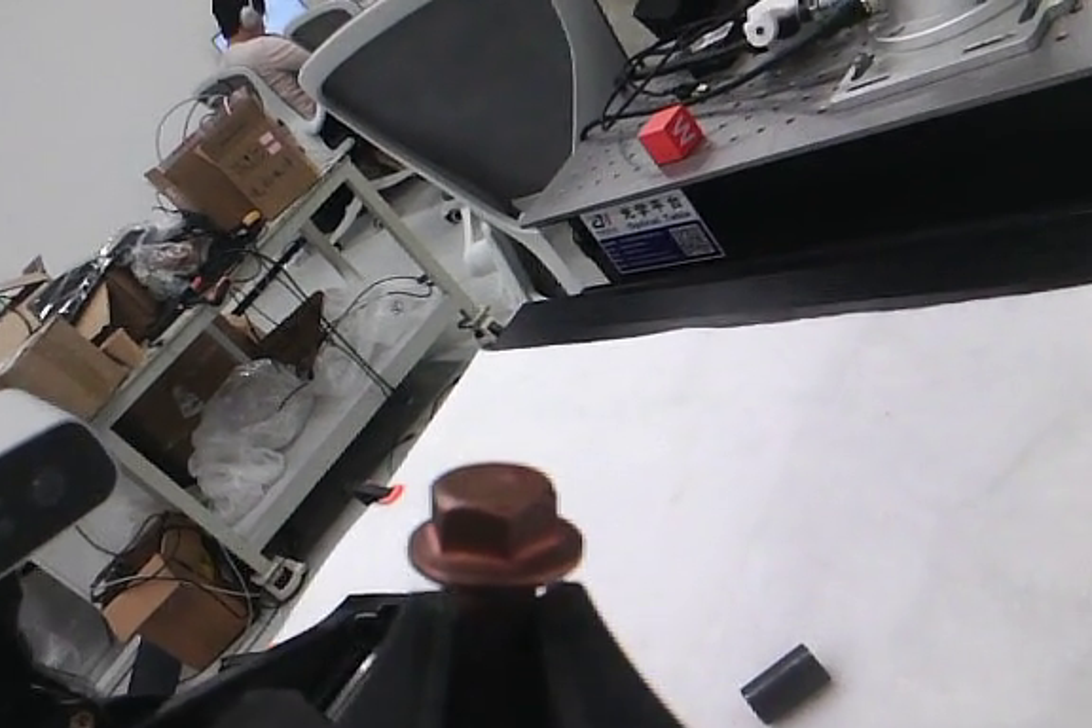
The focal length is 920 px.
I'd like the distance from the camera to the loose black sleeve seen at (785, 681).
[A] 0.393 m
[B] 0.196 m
A
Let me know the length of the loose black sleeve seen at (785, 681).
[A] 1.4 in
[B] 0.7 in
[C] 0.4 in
A
